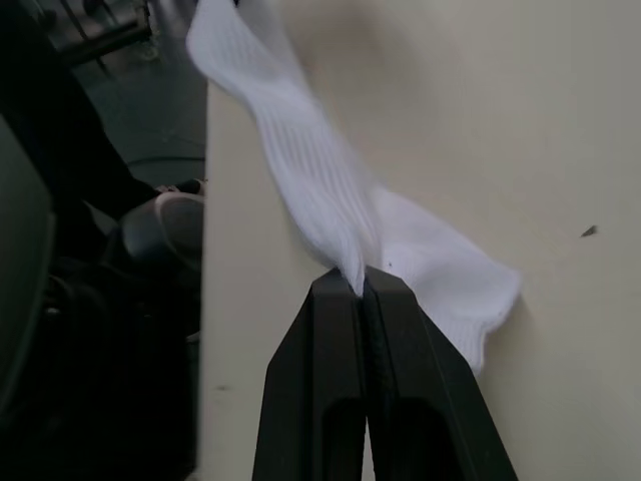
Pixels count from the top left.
(1) What is the Euclidean distance between the spot at (564, 242) and the spot at (218, 307)? I need it in cm.
Solution: Roughly 14.3cm in a straight line.
(2) Which has the larger depth value, the spot at (564, 242) or the spot at (313, 238)?
Solution: That's the spot at (564, 242).
(3) what is distance of the spot at (371, 25) to the camera
I need it in cm.
Solution: The depth is 23.8cm.
(4) farther from camera: the spot at (426, 131) or the spot at (290, 148)?
Solution: The spot at (426, 131) lies farther out.
(5) how far away is the spot at (395, 293) from the spot at (426, 131)
I need it in cm.
Solution: It's about 13.5cm.
(6) How much farther than the spot at (395, 293) is the spot at (218, 307) from the camera? I need it in cm.
Solution: Roughly 9.6cm farther from the camera.
(7) I need the actual distance from the spot at (371, 25) to the spot at (290, 148), not the on-screen one. I need it in cm.
Solution: About 16.4cm.
